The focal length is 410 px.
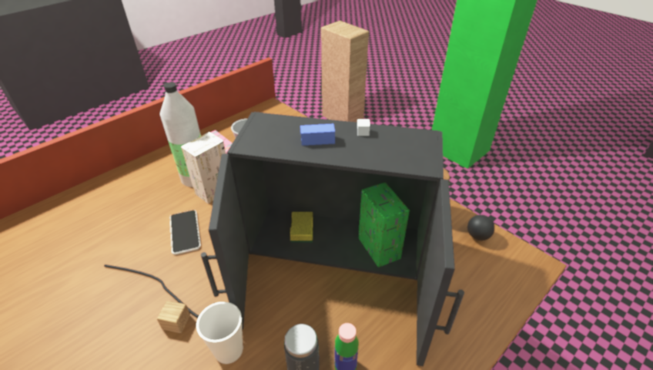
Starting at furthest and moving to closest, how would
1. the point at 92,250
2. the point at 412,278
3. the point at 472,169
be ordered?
1. the point at 472,169
2. the point at 92,250
3. the point at 412,278

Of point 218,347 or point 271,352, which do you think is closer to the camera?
point 218,347

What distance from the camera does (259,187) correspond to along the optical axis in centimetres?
104.2

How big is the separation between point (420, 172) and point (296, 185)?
0.384 meters

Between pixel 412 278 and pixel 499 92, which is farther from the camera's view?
pixel 499 92

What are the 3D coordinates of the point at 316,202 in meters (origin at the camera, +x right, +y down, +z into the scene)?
(-0.028, 0.046, 1.092)

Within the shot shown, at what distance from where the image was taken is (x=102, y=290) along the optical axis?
95.8cm

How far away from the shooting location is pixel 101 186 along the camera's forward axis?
1.233m

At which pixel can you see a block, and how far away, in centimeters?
(173, 317), 85.7 centimeters

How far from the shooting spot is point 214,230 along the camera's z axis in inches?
26.55

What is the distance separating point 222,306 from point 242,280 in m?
0.110

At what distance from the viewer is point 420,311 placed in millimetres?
843

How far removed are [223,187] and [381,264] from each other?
44.0 centimetres

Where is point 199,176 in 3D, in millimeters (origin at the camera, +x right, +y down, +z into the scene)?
(-344, -24, 1114)

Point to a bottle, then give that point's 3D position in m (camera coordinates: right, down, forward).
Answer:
[179, 127], at (-0.391, -0.152, 1.093)

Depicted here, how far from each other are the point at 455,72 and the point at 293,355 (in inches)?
69.16

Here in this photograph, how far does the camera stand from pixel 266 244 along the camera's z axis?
41.26 inches

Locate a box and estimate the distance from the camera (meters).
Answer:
(204, 164), 1.099 meters

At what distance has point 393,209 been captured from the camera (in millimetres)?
902

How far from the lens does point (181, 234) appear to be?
1077mm
